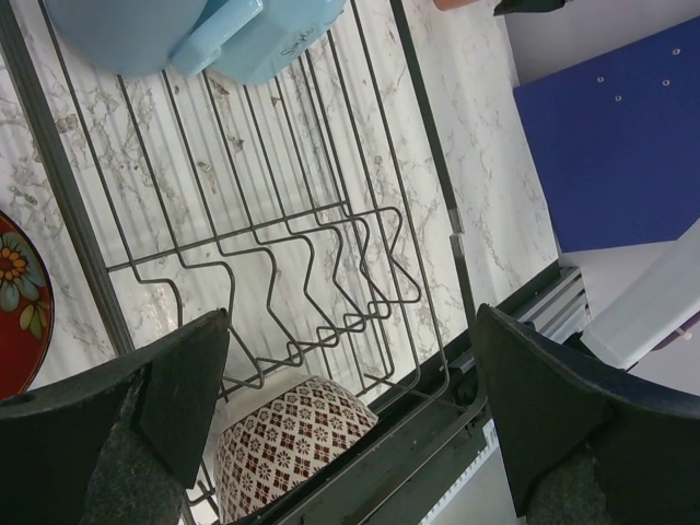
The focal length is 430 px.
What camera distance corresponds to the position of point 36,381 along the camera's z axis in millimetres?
255

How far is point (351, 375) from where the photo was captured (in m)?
0.412

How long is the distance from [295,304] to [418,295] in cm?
12.9

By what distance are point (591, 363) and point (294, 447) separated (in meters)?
0.186

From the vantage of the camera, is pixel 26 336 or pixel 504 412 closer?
pixel 504 412

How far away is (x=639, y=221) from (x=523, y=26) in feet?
1.182

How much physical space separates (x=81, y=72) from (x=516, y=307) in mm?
583

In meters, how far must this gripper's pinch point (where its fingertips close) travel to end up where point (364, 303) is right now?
0.281

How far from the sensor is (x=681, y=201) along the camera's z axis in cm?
58.1

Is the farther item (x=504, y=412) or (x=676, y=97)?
(x=676, y=97)

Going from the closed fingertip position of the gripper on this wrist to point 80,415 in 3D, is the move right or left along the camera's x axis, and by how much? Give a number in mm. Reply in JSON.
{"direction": "left", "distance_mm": 44}

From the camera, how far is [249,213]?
1.162ft

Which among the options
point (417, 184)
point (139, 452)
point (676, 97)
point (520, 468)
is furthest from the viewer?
point (676, 97)

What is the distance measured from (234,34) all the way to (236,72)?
2.31 inches

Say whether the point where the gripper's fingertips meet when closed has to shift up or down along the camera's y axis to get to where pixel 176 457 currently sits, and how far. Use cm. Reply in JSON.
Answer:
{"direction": "down", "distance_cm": 3.0}

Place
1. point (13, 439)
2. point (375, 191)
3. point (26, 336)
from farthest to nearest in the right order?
point (375, 191)
point (26, 336)
point (13, 439)

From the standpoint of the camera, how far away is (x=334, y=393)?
0.273m

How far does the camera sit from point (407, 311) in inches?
18.47

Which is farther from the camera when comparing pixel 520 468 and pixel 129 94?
pixel 129 94

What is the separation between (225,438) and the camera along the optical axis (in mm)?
257

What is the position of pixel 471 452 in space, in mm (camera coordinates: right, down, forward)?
(140, 229, 518)

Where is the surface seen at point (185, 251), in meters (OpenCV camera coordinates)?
(-0.127, -0.010, 0.318)

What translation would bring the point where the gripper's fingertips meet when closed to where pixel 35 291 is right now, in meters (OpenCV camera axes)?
(-0.185, -0.003, 0.097)

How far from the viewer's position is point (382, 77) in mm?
467

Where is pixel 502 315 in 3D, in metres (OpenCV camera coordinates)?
(0.044, 0.016, 0.129)

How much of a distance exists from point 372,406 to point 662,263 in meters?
0.311

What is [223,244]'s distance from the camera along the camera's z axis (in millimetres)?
338
